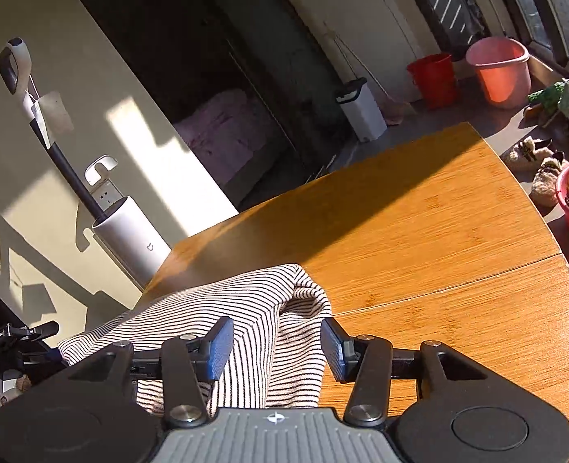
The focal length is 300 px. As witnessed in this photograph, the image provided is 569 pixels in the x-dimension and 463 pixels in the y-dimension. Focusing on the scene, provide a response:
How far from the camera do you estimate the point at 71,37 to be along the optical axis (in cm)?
65.2

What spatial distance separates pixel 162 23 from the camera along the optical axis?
4.739 feet

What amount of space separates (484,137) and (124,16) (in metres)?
2.054

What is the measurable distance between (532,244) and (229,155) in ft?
6.316

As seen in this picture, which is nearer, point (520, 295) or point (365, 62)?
point (520, 295)

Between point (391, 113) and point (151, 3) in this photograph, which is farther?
point (391, 113)

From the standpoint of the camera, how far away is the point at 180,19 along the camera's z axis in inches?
54.60

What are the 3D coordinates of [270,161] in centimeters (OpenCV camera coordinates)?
(-9.8, -51.0, 221.2)

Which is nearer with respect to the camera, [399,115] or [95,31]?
[95,31]

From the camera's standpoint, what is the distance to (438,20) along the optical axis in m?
1.506

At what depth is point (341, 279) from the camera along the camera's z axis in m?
0.259

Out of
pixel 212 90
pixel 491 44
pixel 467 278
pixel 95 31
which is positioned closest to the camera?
pixel 467 278

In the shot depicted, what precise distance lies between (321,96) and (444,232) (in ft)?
6.765

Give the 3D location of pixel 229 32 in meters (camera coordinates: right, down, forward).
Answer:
(-0.276, -1.040, 1.333)

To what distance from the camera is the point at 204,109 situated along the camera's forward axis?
1829 mm

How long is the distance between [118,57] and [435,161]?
98.5 centimetres

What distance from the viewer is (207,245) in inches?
20.23

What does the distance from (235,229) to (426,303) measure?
0.354 meters

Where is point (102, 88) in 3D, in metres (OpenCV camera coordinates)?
(-0.543, -0.446, 0.739)

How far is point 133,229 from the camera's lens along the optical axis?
531mm

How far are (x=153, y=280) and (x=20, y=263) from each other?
0.388 metres

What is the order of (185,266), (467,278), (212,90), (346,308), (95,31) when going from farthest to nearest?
(212,90) > (95,31) > (185,266) > (346,308) > (467,278)

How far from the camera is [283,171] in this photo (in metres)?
2.057
